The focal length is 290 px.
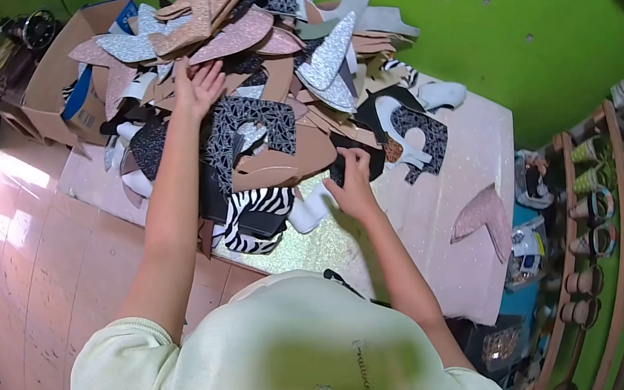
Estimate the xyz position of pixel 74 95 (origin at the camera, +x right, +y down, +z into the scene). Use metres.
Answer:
(-0.494, -0.191, 0.425)

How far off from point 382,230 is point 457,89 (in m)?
0.47

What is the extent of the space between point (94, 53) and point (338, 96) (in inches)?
21.56

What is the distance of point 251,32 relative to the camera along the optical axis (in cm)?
47.3

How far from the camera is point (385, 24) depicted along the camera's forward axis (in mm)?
560

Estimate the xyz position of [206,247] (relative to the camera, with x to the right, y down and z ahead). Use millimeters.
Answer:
(-213, 111, 555)

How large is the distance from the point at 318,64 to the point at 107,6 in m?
0.71

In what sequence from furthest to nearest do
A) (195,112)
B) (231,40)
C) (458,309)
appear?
(458,309), (231,40), (195,112)

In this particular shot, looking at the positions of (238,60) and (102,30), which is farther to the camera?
(102,30)

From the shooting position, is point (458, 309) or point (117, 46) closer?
point (117, 46)

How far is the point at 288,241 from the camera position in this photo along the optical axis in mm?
594

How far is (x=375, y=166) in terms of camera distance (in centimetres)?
61.8

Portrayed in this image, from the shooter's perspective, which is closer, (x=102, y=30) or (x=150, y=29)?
(x=150, y=29)

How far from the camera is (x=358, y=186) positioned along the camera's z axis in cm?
47.8

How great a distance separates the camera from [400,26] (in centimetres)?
55.5

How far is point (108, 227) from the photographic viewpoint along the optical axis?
1.25 meters

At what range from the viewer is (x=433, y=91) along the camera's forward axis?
2.189ft

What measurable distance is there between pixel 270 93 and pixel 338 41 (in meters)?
0.18

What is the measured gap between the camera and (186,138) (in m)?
0.39

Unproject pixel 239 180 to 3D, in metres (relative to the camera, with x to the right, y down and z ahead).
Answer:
(-0.134, -0.027, 0.524)

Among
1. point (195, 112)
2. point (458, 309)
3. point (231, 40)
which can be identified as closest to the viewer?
point (195, 112)

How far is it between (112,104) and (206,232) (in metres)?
0.35

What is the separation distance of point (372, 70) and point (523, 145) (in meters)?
0.59
